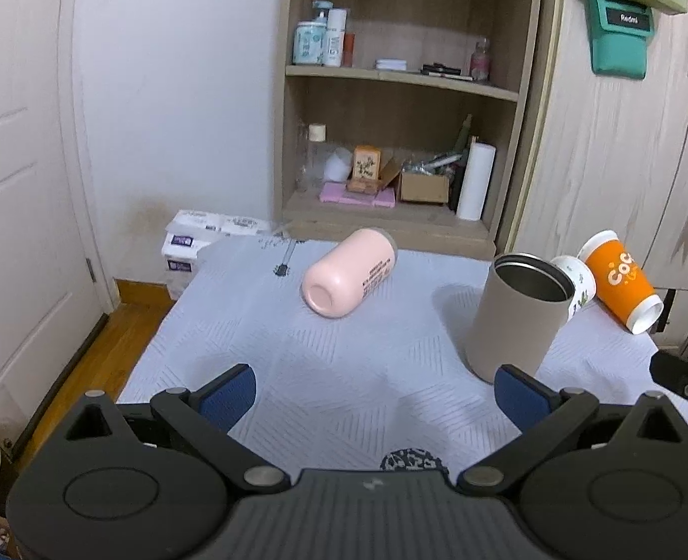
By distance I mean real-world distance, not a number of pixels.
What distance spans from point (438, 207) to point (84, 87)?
4.077 feet

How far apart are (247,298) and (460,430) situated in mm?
255

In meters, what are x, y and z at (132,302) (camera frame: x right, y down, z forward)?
(-0.934, 0.096, 1.450)

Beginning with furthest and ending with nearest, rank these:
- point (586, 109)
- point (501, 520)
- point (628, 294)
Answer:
1. point (586, 109)
2. point (628, 294)
3. point (501, 520)

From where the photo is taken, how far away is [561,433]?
6.7 cm

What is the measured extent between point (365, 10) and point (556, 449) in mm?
999

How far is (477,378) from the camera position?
319 mm

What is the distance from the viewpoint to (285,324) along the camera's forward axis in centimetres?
36.6

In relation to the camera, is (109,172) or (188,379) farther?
(109,172)

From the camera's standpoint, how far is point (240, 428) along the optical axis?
260 millimetres

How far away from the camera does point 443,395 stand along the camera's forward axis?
0.989 ft

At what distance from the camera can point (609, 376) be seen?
31.6 cm

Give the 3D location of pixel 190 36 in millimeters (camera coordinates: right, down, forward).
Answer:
(-475, -722, 874)

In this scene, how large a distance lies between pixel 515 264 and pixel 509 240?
469 millimetres

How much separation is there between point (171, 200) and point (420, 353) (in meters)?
1.125

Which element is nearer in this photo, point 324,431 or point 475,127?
point 324,431

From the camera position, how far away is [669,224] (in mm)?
632

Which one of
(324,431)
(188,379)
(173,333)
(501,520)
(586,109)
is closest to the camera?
(501,520)

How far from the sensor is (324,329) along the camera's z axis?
0.363m

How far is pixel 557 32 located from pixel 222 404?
740 millimetres

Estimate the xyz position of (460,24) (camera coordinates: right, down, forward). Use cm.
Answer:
(28.4, -65.1, 75.4)

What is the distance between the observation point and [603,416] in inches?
2.94

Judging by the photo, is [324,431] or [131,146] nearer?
[324,431]
